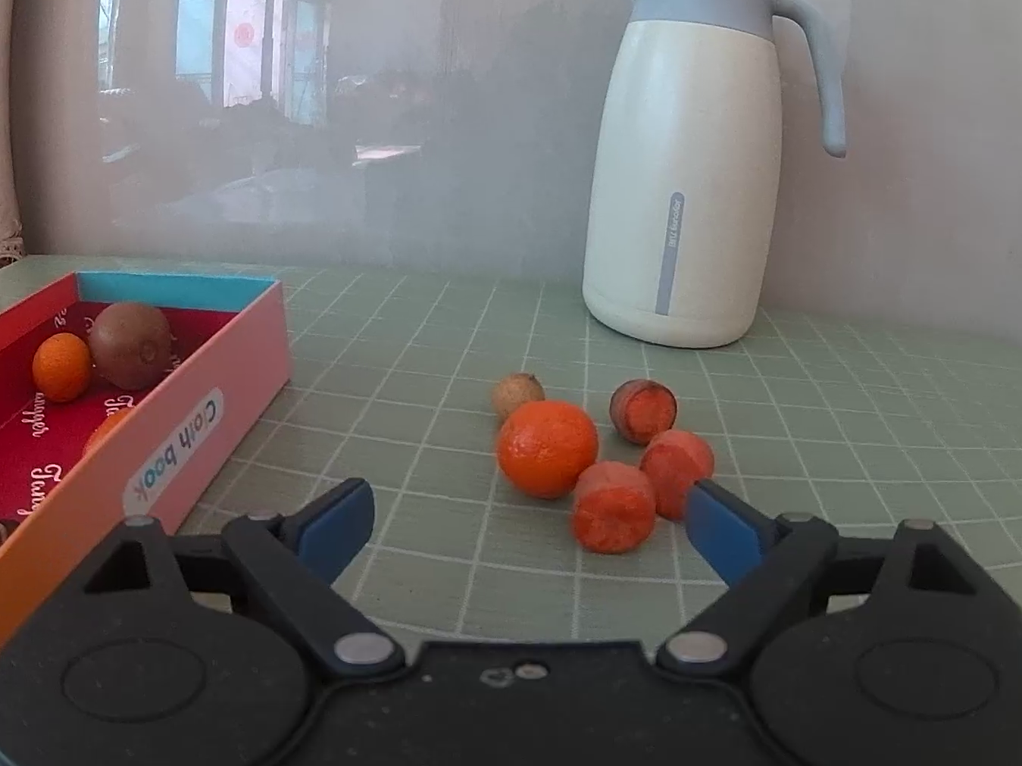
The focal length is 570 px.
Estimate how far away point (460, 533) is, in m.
0.21
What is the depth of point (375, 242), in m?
0.50
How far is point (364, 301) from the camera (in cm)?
40.5
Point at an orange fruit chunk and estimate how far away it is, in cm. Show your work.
Position in the image: (547, 442)
Edge pixels: (514, 484), (577, 407)
Size in pixels = √((577 − 514)² + (484 − 407)²) = 99 px
Real size ≈ 3.9 cm
Distance from the camera = focal length × real size / size in pixels = 570 × 3.9 / 99 = 22.5 cm
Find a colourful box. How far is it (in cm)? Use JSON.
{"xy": [63, 496], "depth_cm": 11.7}
